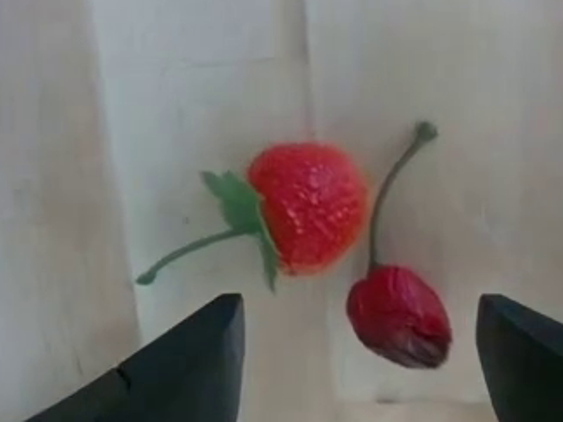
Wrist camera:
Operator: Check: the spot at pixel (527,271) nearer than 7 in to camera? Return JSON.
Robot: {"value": true}
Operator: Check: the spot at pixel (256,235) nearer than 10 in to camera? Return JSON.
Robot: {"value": true}
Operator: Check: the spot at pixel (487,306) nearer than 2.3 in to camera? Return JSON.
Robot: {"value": false}
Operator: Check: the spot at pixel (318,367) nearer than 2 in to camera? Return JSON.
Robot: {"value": false}
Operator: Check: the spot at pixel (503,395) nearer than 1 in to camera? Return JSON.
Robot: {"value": false}
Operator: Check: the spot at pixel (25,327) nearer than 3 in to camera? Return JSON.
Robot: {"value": false}
